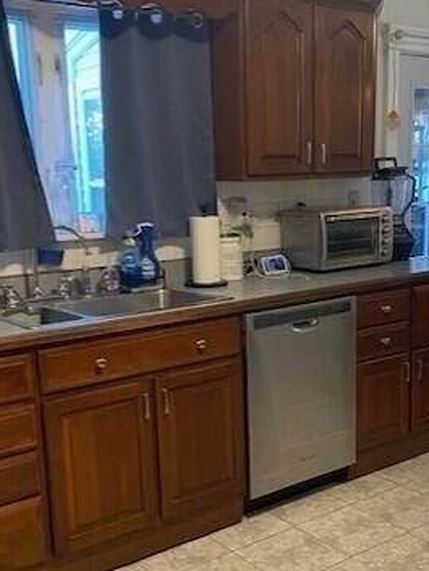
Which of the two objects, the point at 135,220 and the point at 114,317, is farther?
the point at 135,220

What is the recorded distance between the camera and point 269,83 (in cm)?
349

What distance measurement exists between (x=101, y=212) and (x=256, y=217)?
2.69 feet

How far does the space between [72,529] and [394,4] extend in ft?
10.4

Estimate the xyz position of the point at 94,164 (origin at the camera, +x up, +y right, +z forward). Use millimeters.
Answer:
(508, -504, 3430)

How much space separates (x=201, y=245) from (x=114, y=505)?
118cm

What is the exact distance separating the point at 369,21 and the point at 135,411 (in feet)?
7.22

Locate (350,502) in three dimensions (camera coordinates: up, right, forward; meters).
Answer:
(-0.94, 0.59, 3.34)

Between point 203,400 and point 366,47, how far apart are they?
190cm

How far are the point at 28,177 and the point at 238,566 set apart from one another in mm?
1686

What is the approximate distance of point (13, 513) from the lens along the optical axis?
2.58 meters

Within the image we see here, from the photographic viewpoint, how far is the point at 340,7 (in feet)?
12.1

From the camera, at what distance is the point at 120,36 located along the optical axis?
333 centimetres

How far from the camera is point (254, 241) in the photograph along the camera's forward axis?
3.88 metres

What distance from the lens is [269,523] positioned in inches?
125

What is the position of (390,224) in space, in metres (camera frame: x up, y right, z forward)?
(0.30, 0.88, 3.92)

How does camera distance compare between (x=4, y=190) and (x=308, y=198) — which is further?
(x=308, y=198)

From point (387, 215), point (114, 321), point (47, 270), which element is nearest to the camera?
point (114, 321)

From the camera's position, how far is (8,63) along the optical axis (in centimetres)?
306

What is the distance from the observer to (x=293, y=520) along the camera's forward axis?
319 cm

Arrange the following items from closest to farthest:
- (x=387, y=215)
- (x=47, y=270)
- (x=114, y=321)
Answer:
(x=114, y=321) < (x=47, y=270) < (x=387, y=215)

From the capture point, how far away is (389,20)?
4.28 meters

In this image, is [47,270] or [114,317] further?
[47,270]
